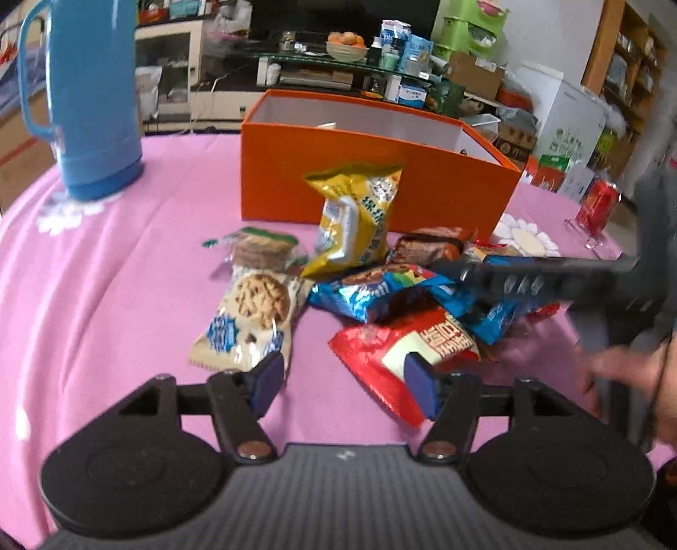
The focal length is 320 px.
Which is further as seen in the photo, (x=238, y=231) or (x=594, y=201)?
(x=594, y=201)

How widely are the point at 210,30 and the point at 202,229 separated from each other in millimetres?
1586

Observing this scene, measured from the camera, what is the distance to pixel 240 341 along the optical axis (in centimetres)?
19.8

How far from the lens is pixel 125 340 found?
0.611 ft

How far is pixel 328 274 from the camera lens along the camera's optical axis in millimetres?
263

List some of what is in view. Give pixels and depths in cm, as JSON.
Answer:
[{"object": "yellow packet", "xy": [356, 220], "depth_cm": 22.8}, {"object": "cookie packet", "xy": [250, 317], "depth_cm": 20.4}, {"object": "red can", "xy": [597, 203], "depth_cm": 45.5}, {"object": "orange box", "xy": [437, 190], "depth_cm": 30.0}, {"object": "red packet", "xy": [381, 351], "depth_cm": 18.8}, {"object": "blue packet", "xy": [372, 292], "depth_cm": 19.9}]

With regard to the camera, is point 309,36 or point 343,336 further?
point 309,36

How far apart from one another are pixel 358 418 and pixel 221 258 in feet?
0.58

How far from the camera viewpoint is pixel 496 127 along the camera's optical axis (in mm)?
1476

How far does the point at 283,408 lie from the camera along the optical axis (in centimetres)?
18.2

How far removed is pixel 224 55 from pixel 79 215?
149.2 cm

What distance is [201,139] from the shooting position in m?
0.45

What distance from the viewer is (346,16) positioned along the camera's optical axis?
1.27m

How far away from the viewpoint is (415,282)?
20.1cm

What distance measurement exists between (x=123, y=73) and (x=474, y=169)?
0.42 m

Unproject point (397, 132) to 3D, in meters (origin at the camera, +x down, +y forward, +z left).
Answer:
(-0.214, 0.414, -0.070)

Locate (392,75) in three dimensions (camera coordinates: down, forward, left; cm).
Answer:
(-105.9, 135.9, -23.0)

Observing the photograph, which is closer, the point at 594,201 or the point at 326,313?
the point at 326,313
